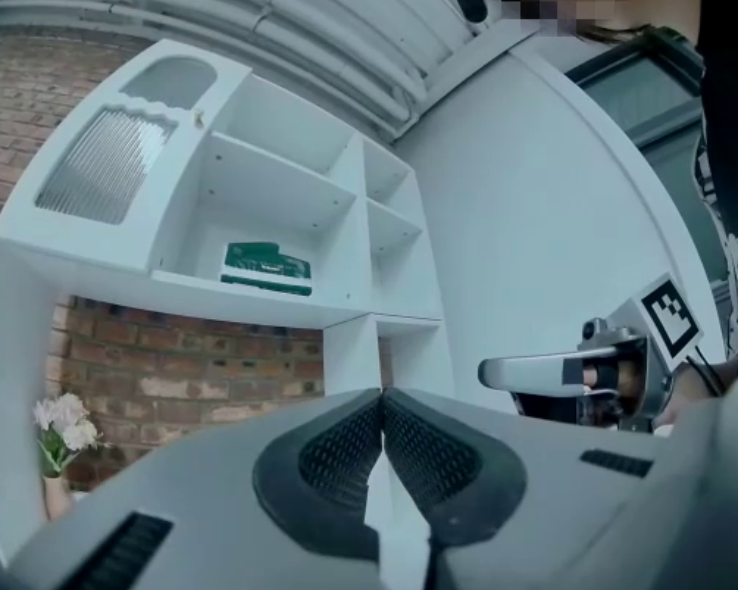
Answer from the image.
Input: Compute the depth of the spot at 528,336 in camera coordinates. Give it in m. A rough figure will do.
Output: I'd say 0.73 m.
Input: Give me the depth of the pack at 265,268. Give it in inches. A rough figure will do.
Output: I'd say 15 in.
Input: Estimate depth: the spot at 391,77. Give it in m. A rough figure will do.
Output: Roughly 0.88 m.
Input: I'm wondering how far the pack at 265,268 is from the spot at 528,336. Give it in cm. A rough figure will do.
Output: I'd say 89 cm.
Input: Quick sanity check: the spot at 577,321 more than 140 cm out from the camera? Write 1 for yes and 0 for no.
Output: 0
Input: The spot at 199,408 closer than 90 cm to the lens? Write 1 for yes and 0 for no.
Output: 1
